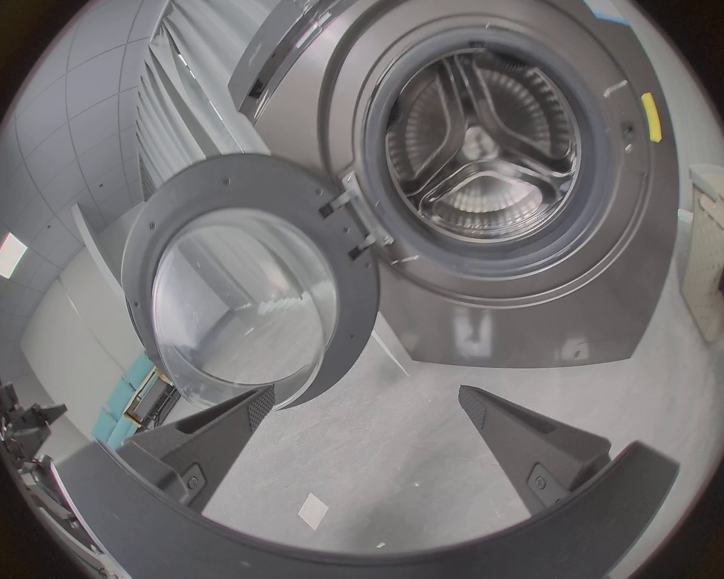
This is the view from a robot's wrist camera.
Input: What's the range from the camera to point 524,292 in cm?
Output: 25.3 cm.
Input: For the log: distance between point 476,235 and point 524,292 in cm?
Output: 13.1 cm.
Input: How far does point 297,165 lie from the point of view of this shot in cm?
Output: 24.2 cm.
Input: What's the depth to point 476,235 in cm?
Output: 32.0 cm.
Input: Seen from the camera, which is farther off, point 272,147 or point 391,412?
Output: Point 391,412.
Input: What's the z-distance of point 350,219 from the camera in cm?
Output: 28.2 cm.
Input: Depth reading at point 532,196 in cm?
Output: 34.7 cm.
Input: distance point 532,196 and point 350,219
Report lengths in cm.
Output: 44.1 cm.
